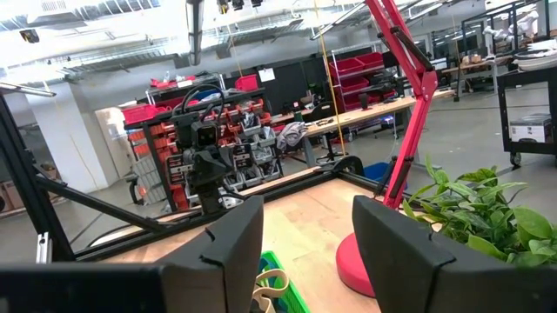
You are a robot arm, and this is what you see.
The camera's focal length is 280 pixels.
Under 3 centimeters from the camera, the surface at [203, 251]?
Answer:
No
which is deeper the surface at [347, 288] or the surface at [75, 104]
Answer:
The surface at [75, 104]
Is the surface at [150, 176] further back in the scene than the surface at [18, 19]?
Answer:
No
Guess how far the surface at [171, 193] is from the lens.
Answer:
249 centimeters
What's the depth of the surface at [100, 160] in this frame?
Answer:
502 centimeters
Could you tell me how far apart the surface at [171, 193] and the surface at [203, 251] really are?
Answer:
262 centimeters
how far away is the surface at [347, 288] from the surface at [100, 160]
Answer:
570 centimeters
